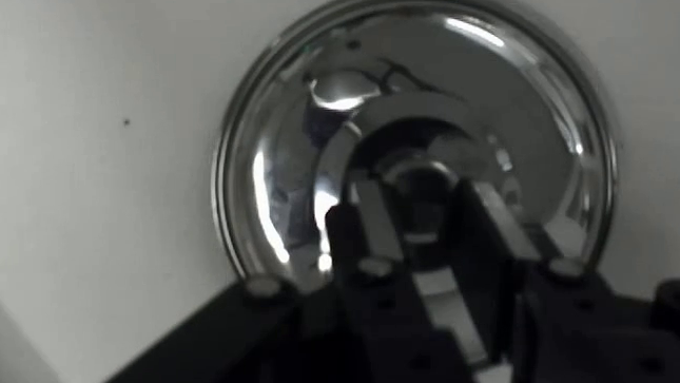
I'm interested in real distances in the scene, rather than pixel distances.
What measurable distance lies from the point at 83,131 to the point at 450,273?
94 millimetres

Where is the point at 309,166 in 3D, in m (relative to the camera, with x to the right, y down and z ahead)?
(-0.007, -0.006, 0.183)

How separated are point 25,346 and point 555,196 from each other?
5.36 inches

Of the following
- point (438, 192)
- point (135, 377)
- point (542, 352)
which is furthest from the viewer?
point (438, 192)

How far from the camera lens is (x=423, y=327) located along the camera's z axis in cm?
10.9

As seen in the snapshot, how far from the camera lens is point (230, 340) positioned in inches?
4.26

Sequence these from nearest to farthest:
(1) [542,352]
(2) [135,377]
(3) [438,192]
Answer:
1. (2) [135,377]
2. (1) [542,352]
3. (3) [438,192]

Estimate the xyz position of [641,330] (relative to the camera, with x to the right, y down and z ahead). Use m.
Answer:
(0.041, 0.019, 0.111)

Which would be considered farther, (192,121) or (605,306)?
(192,121)

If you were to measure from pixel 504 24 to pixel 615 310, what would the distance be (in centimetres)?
8.3

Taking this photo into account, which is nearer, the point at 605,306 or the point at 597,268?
the point at 605,306

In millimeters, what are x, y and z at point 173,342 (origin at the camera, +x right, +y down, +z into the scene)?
(-23, 21, 107)

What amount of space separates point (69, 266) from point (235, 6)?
7.7 cm

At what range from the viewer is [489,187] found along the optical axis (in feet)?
0.552

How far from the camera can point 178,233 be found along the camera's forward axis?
0.628 ft

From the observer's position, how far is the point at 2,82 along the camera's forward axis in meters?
0.184

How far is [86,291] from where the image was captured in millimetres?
193

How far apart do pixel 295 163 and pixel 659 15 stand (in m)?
0.093

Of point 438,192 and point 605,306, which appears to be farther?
point 438,192

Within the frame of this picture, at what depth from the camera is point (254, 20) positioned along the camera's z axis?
18.4 centimetres

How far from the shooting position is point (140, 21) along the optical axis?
0.600 ft

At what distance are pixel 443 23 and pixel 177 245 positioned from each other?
85mm

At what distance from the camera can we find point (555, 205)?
188 millimetres
